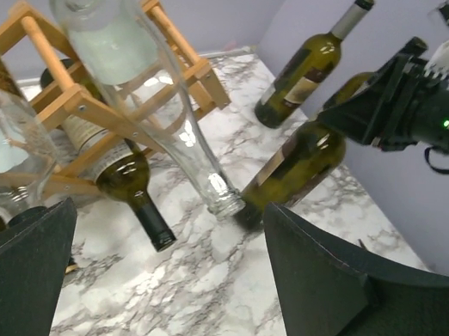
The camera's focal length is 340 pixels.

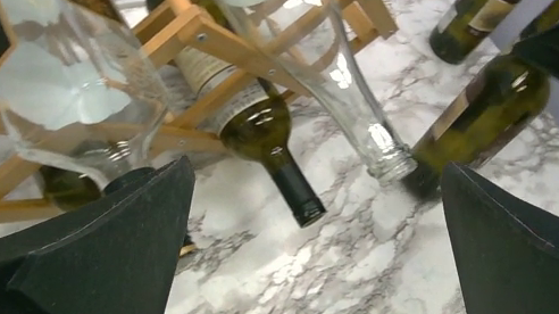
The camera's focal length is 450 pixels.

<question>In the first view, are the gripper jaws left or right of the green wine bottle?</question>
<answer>Left</answer>
